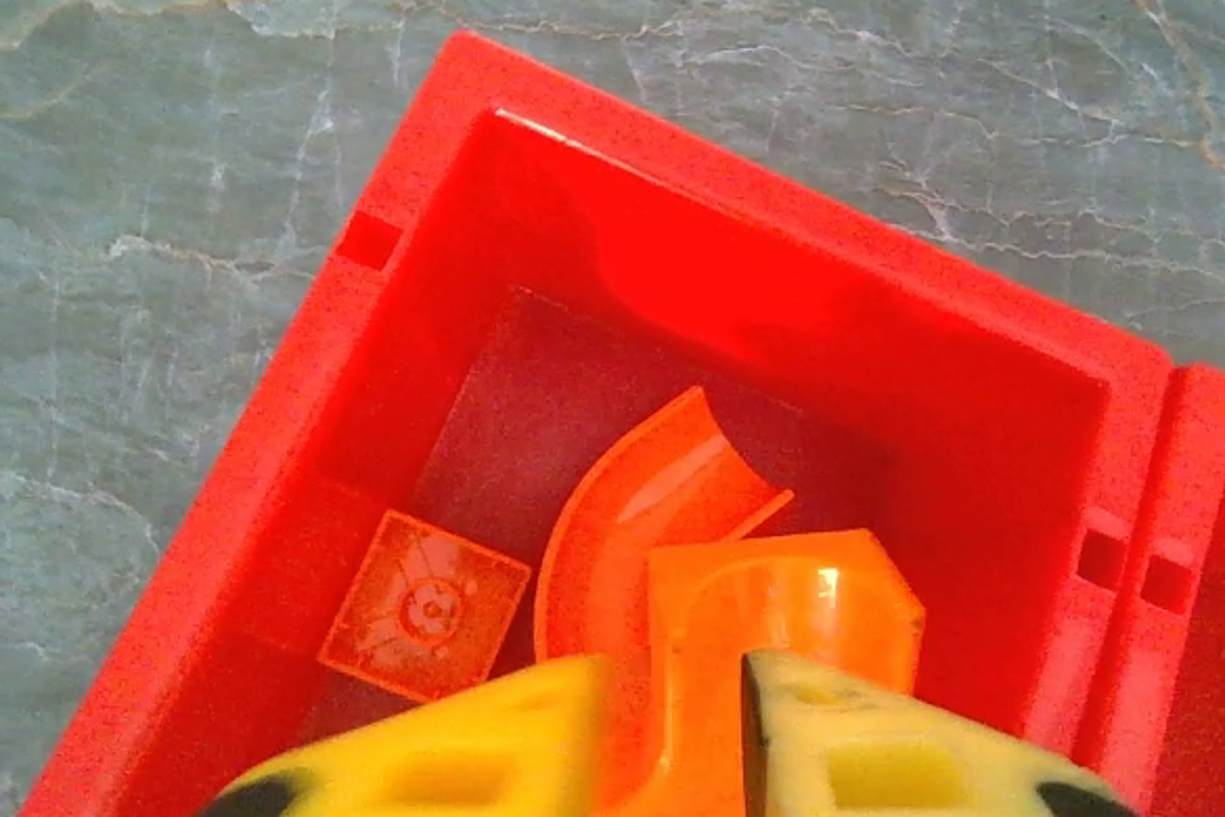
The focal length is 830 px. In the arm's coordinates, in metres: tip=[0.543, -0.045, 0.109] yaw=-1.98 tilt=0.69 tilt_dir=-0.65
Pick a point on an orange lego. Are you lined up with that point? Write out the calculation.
Orange lego: pixel (794, 610)
Where the gripper would land if it went straight down: (627, 664)
Error right in the picture ~ 0.025 m
Error up in the picture ~ 0.009 m
Picture right, in the arm's axes = (cos(yaw), sin(yaw)) = (cos(-1.98), sin(-1.98)) = (-0.398, -0.917)
Picture up, in the arm's axes = (-sin(yaw), cos(yaw)) = (0.917, -0.398)
Move = error right * picture right + error up * picture up = 0.025 * (-0.398, -0.917) + 0.009 * (0.917, -0.398) = (-0.002, -0.027) m
Target = tip + move = (0.543, -0.045) + (-0.002, -0.027) = (0.541, -0.072) m
Distance to move = sqrt((-0.002)**2 + (-0.027)**2) = 0.027 m
Lined up (within 0.02 m)? 0.027 >= 0.02, so no
